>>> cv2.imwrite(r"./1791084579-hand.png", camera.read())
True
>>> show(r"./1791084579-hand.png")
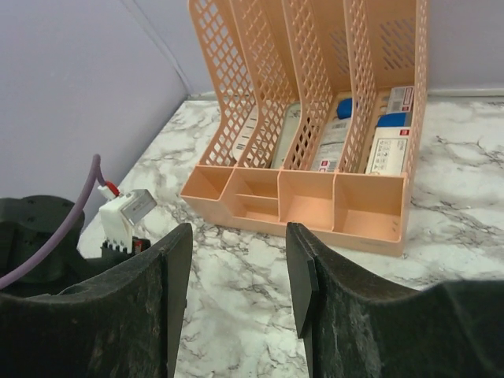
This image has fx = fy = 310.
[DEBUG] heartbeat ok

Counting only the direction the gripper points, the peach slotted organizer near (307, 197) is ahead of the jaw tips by 21 cm.
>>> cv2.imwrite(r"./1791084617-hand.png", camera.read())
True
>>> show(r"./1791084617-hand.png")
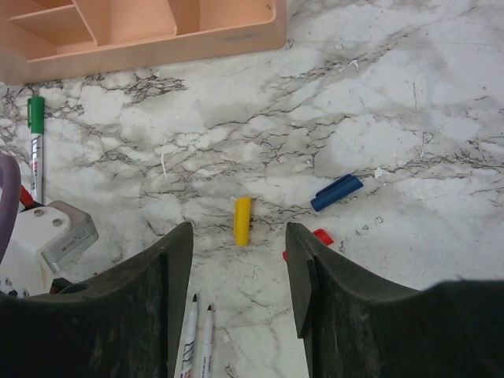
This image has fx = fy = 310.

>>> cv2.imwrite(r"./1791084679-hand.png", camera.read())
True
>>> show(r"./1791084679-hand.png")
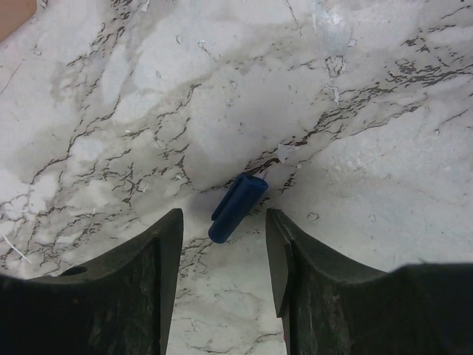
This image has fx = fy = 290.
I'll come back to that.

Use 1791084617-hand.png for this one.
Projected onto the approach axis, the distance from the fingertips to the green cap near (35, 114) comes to 20 cm.
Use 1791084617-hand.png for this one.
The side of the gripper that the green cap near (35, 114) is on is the left.
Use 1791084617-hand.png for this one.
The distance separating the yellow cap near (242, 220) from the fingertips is 11 cm.
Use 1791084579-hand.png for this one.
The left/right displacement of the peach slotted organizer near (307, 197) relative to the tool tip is 9 cm to the right.
